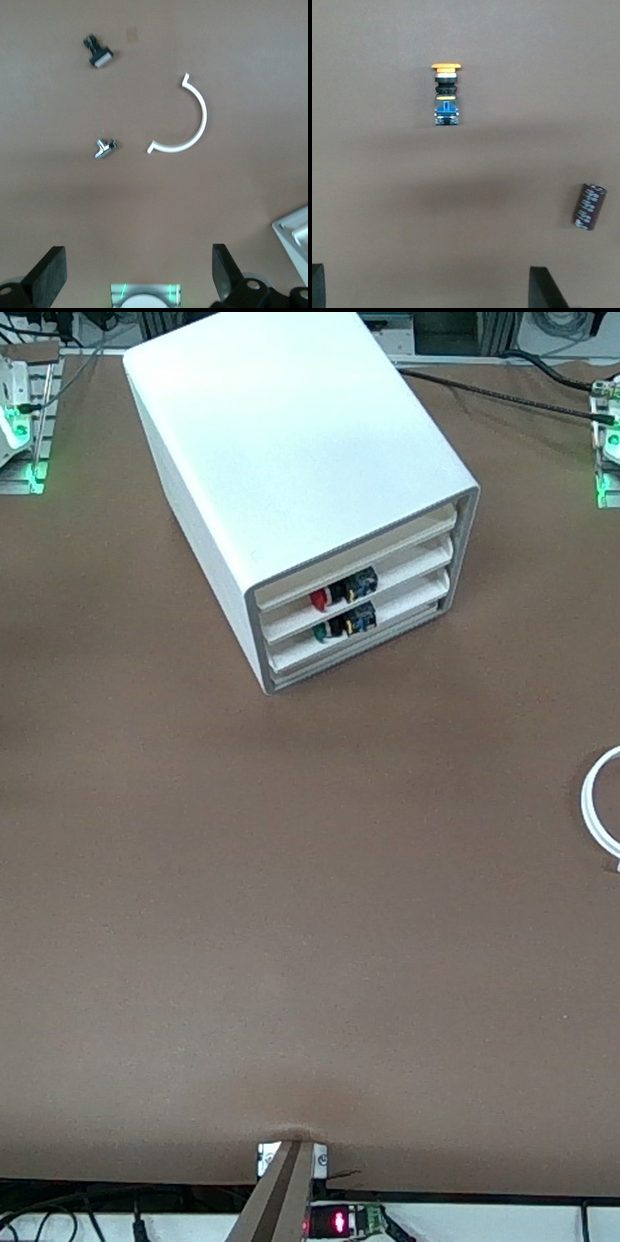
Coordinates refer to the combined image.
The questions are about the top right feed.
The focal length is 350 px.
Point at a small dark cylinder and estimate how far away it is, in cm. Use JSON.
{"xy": [589, 206], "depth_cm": 49.2}
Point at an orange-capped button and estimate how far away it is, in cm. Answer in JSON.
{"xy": [446, 92], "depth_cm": 45.1}
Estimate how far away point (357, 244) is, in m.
0.529
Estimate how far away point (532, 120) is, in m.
0.488
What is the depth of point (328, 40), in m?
0.465
